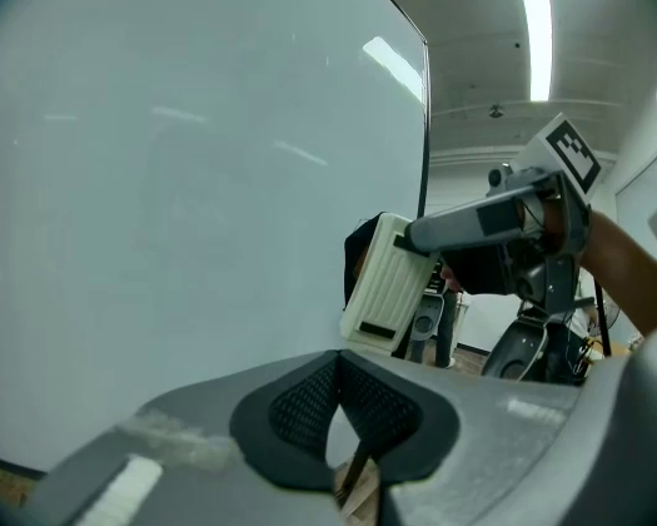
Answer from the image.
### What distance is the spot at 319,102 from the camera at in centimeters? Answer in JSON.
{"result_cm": 16.5}

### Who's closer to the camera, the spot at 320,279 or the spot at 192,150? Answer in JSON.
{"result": "spot at 192,150"}

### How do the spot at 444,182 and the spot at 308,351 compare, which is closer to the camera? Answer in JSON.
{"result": "spot at 308,351"}

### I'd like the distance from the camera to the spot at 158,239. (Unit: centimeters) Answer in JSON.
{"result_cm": 10.5}

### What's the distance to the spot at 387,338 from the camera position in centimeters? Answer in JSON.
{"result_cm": 14.1}

